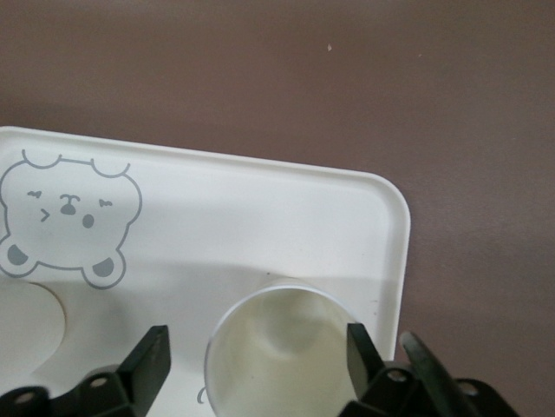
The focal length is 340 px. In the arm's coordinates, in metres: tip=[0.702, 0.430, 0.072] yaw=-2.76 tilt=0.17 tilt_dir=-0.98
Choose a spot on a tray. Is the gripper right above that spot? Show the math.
Tray: pixel (176, 232)
Going straight down, the gripper lands at: (265, 305)
Error right in the picture ≈ -0.062 m
Error up in the picture ≈ 0.049 m
Picture right, in the arm's axes = (cos(yaw), sin(yaw)) = (cos(-2.76), sin(-2.76)) = (-0.928, -0.372)
Picture up, in the arm's axes = (-sin(yaw), cos(yaw)) = (0.372, -0.928)
Move = error right × picture right + error up × picture up = -0.062 × (-0.928, -0.372) + 0.049 × (0.372, -0.928) = (0.076, -0.022) m
Target = tip + move = (0.702, 0.430) + (0.076, -0.022) = (0.778, 0.408) m
Length of the move = √(0.076² + (-0.022)²) = 0.079 m
Lined up (within 0.02 m)? 0.079 ≥ 0.02, so no
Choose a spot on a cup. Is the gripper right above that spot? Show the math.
Cup: pixel (276, 358)
Going straight down, the gripper lands at: (265, 305)
Error right in the picture ≈ 0.007 m
Error up in the picture ≈ -0.032 m
Picture right, in the arm's axes = (cos(yaw), sin(yaw)) = (cos(-2.76), sin(-2.76)) = (-0.928, -0.372)
Picture up, in the arm's axes = (-sin(yaw), cos(yaw)) = (0.372, -0.928)
Move = error right × picture right + error up × picture up = 0.007 × (-0.928, -0.372) + (-0.032) × (0.372, -0.928) = (-0.018, 0.027) m
Target = tip + move = (0.702, 0.430) + (-0.018, 0.027) = (0.684, 0.457) m
Length of the move = √((-0.018)² + 0.027²) = 0.032 m
Lined up (within 0.02 m)? 0.032 ≥ 0.02, so no
